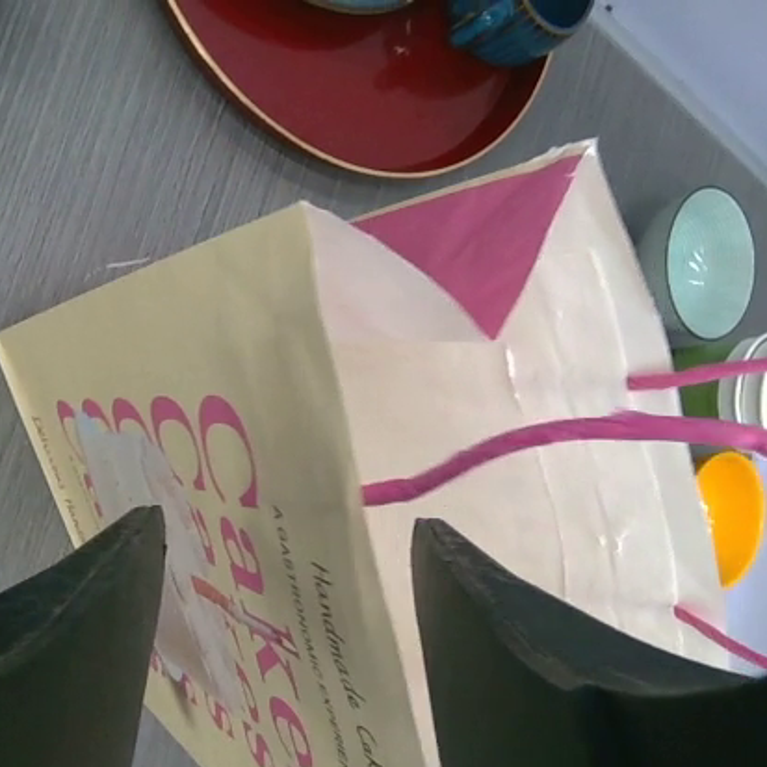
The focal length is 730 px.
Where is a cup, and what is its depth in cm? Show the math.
Location: (504, 32)
Endpoints: (452, 33), (571, 33)
Span in the image = 571 - 452 = 119 px
Physical span ≈ 7.2 cm
Distance = focal length * physical span / span in the image = 730 * 7.2 / 119 = 44.2 cm
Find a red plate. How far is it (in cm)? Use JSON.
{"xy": [372, 93], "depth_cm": 44.0}
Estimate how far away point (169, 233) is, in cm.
39.3
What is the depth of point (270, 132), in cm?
40.8
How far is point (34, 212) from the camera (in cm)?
35.9
